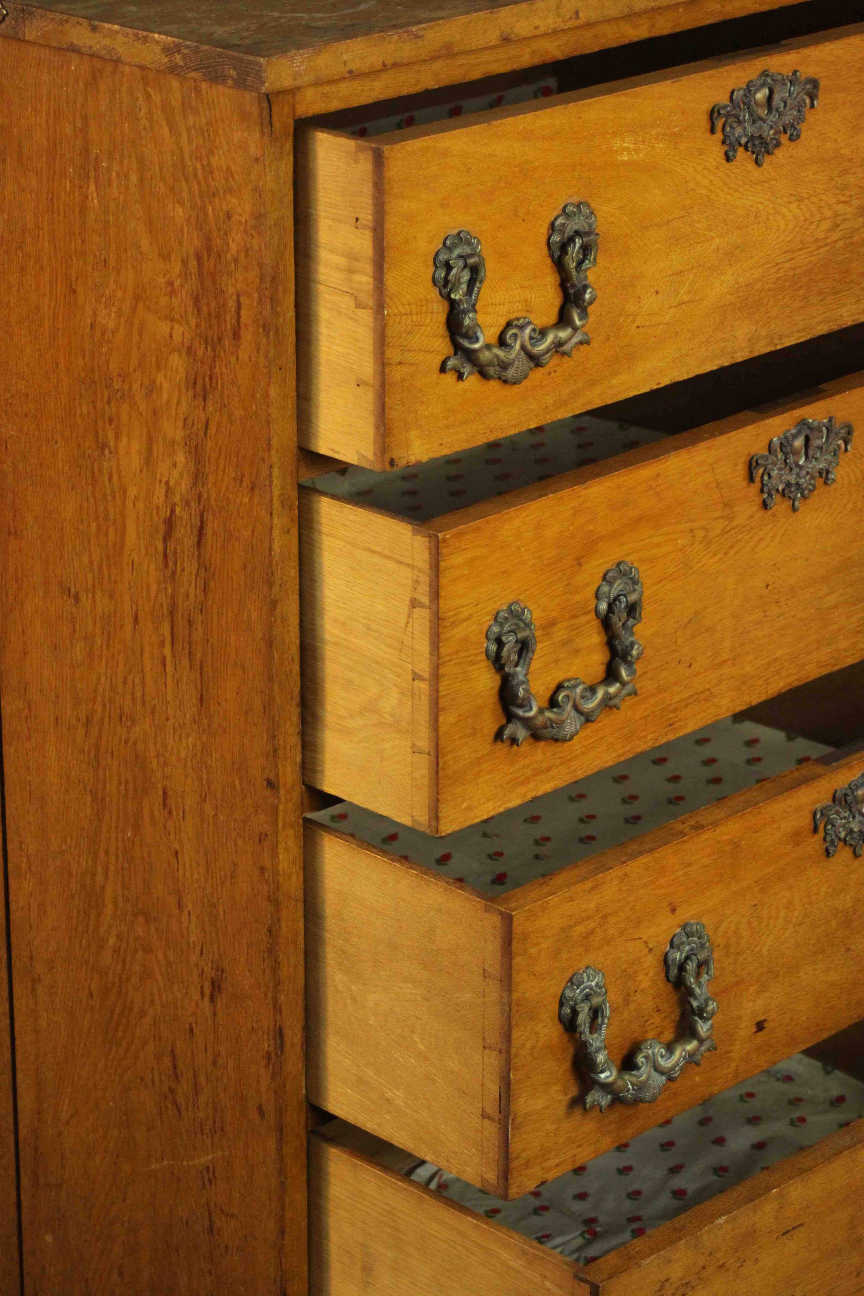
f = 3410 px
Going straight from the drawer pull at (650, 1051) to the surface at (117, 607) covers 0.4 m.
Looking at the surface at (782, 1111) and the surface at (117, 607), the one further back is the surface at (782, 1111).
Straight-line distance, the surface at (490, 1020) to the surface at (73, 544): 0.4 m.
The range from the camera to the drawer pull at (650, 1051) is 2.2 m.
In camera coordinates, the surface at (490, 1020) has a depth of 2.1 m.
